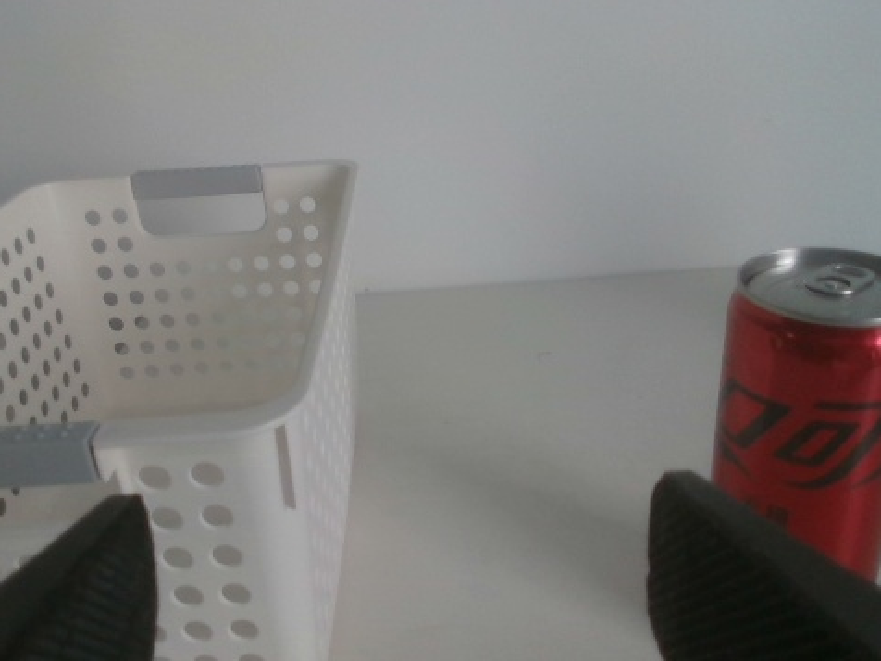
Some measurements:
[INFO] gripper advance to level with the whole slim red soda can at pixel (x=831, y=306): 12 cm
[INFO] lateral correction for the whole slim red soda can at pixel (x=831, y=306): Right
